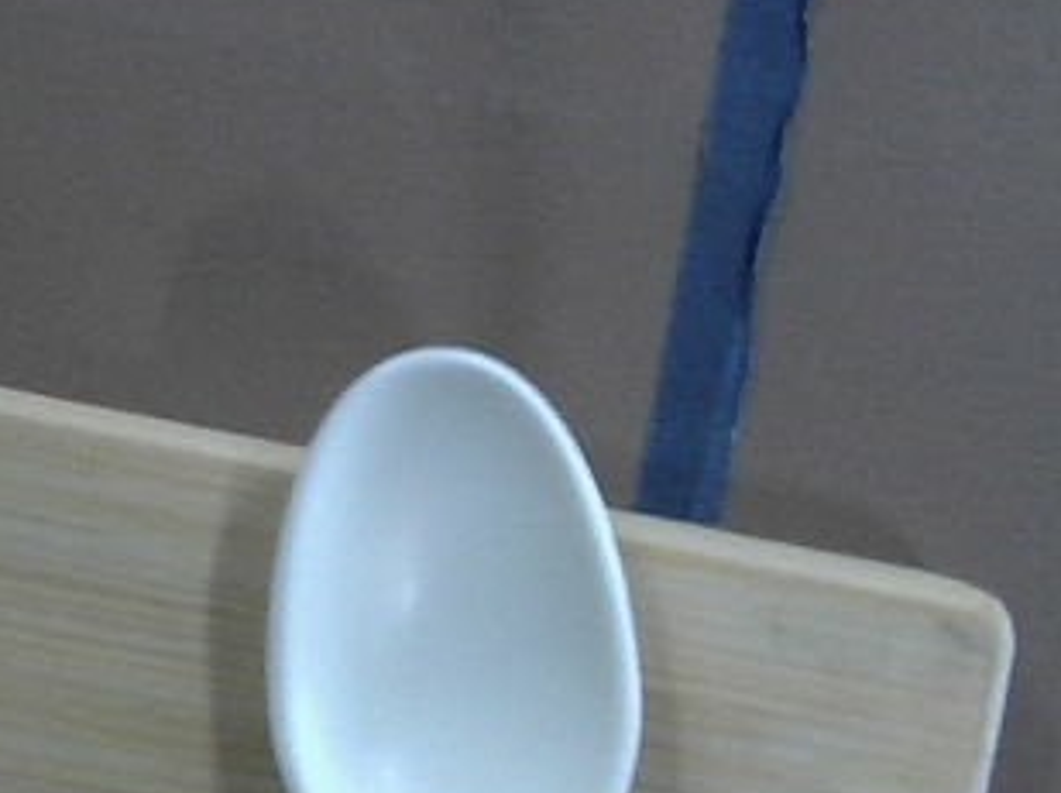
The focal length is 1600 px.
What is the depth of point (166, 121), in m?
0.169
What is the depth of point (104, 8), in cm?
16.9
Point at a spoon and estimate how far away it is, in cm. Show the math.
Pixel: (454, 674)
Endpoints: (286, 780), (630, 780)
Size in the image = 630 - 286 = 344 px
True size ≈ 3.1 cm
Distance = focal length * true size / size in the image = 1600 * 3.1 / 344 = 14.4 cm
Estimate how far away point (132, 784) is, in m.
0.149
